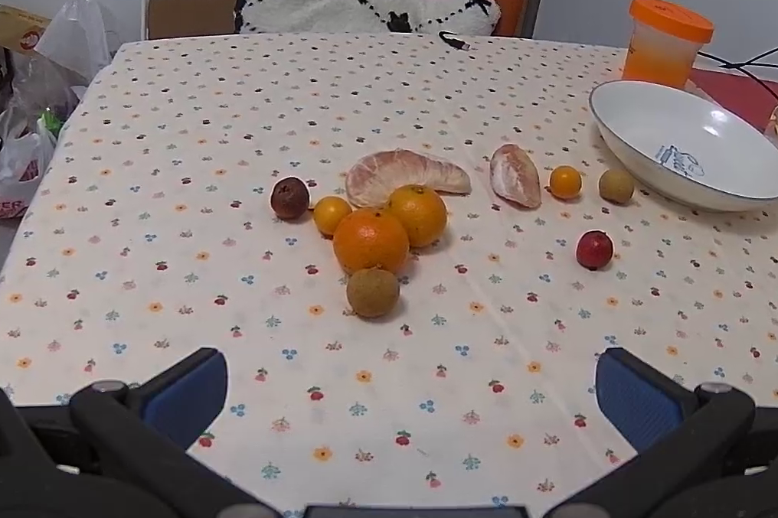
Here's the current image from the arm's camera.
Prompt: From the camera's point of view, is the flowered tablecloth at 283,90 or the large orange at 371,241 farther away?
Response: flowered tablecloth

Prompt: Before I pick it up, is the brown longan at 373,293 wider than 1.5 centimetres? True or false?
Response: true

Prompt: For this image, determine the depth of the white plate at 727,136. Use cm. A rough figure will do. Leave out the unit.
Response: 50

Prompt: Depth to the brown longan at 373,293, please. Use cm. A rough figure will do. Leave out the unit.
Response: 29

